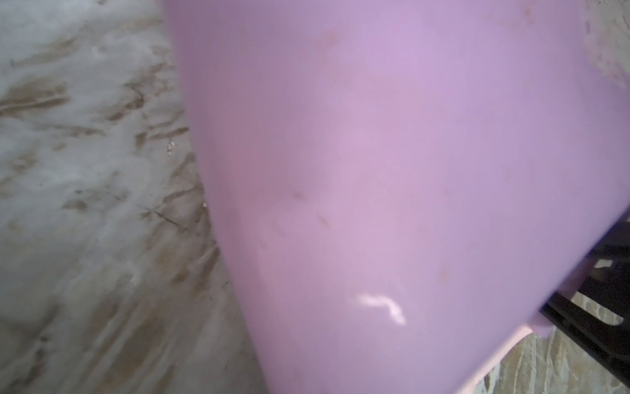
Distance, the point at [212, 245] to the point at [591, 383]? I need it in centimeters. Leave out the unit. Answer: 26.0
Give me the depth of the point at [112, 151]. I need it in centimeters. Leave out the unit. Answer: 9.9
Which lies at a shorter distance from the camera: the point at [591, 383] or the point at [212, 245]? Answer: point at [212, 245]
What's the range from the camera to the point at [113, 132]? I need it in centimeters. Leave out the unit. Answer: 10.1
How far away from the viewer does the point at [184, 221] sit? I need it in centimeters. Leave out the unit. Answer: 10.0
